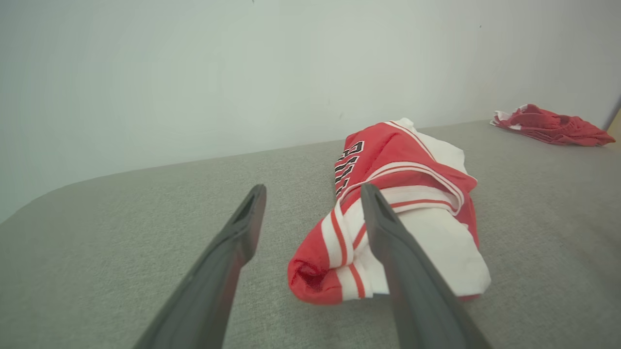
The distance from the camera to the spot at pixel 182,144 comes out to 537 millimetres.
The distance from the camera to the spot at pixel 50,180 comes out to 486 millimetres.
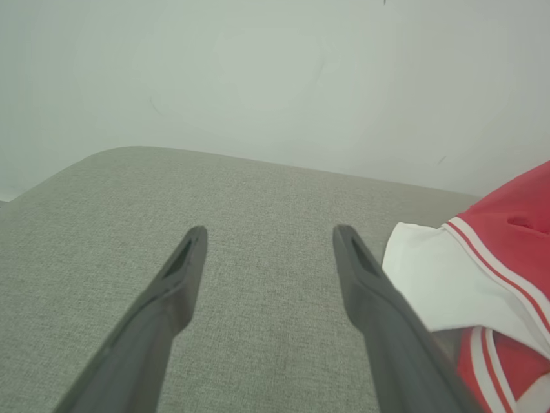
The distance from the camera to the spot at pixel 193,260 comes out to 91 millimetres.
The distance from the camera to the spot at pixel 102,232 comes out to 281 millimetres.
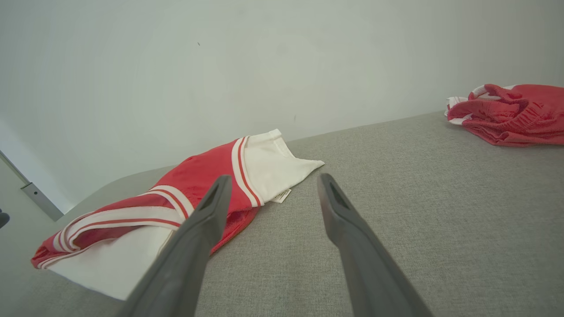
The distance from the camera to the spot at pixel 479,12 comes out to 419 millimetres.
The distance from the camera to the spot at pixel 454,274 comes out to 155 millimetres.
